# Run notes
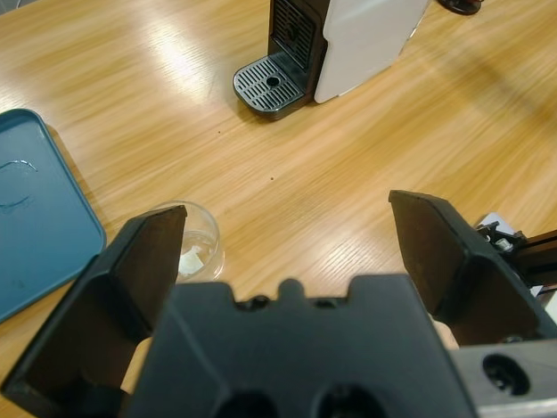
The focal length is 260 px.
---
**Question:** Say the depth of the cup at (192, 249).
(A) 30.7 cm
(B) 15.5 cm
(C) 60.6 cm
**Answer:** A

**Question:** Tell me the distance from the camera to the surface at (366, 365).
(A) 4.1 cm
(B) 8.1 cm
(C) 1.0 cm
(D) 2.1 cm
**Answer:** A

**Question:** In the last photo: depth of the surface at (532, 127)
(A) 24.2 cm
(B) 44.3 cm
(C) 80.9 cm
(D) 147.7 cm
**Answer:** B

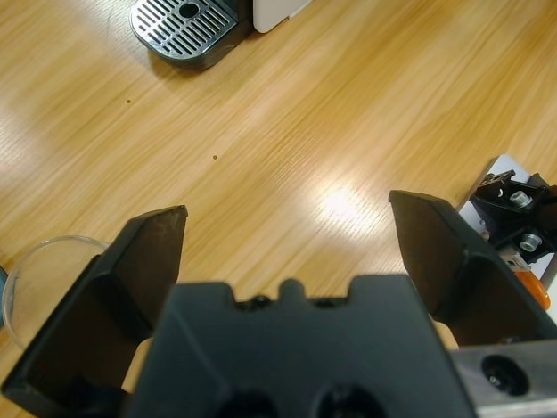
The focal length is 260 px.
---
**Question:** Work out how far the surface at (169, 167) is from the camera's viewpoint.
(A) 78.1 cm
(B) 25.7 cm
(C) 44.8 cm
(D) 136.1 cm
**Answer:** B

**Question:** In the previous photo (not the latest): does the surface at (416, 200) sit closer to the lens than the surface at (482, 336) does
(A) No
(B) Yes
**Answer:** A

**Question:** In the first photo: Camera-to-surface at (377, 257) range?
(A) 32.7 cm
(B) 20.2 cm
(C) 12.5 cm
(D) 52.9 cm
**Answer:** A

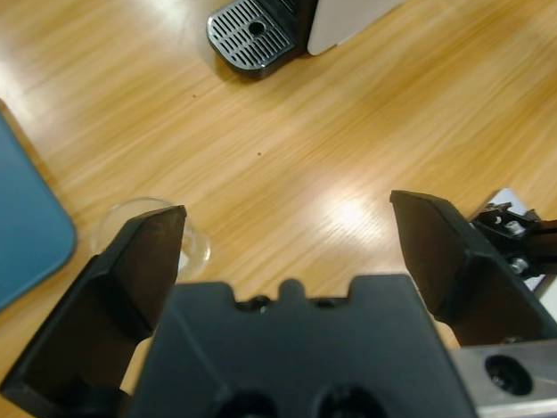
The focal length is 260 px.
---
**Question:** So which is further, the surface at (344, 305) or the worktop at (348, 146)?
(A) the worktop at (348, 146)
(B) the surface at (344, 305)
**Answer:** A

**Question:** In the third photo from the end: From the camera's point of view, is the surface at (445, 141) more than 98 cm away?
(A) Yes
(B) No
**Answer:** B

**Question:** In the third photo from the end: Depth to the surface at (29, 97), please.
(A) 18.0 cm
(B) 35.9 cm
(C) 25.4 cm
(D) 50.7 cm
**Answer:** B

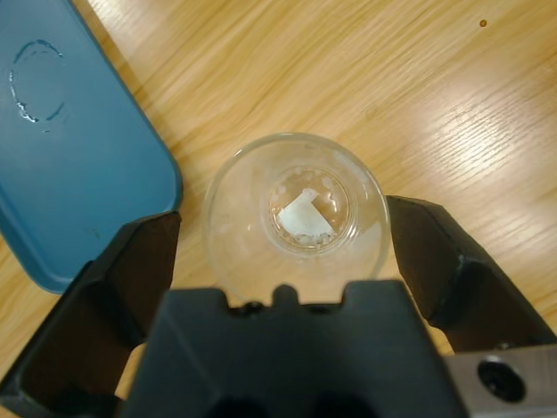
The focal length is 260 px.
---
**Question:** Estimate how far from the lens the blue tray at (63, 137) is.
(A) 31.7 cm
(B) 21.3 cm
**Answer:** B

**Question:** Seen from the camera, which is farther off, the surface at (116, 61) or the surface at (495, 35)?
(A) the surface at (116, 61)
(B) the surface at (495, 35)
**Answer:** A

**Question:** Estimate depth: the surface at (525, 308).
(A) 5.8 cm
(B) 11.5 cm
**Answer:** A

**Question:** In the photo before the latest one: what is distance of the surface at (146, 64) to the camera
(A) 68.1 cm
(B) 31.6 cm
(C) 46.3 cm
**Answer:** B

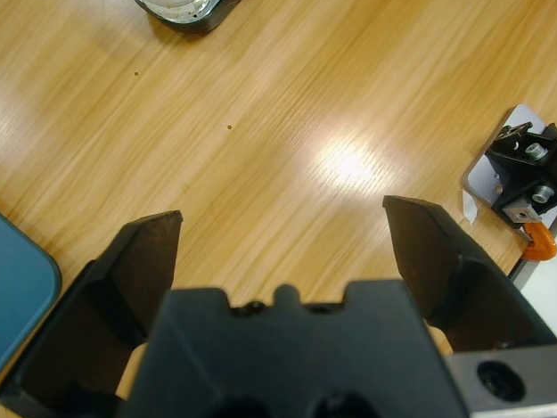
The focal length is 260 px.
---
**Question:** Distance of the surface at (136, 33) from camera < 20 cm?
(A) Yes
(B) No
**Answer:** B

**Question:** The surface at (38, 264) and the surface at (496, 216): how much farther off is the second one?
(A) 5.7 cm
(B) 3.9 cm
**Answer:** B

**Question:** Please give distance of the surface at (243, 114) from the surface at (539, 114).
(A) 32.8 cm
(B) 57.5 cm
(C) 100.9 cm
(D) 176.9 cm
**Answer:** A

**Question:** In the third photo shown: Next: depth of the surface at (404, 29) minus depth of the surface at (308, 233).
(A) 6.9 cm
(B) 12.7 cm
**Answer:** A

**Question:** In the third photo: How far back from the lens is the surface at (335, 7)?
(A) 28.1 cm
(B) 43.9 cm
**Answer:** A

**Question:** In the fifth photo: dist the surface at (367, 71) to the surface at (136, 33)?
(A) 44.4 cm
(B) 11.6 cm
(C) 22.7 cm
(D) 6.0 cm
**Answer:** C

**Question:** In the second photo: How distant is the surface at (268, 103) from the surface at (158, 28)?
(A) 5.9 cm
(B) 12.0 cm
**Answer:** B

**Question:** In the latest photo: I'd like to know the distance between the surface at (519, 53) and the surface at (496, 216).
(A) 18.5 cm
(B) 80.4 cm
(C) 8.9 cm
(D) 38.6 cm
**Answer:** A

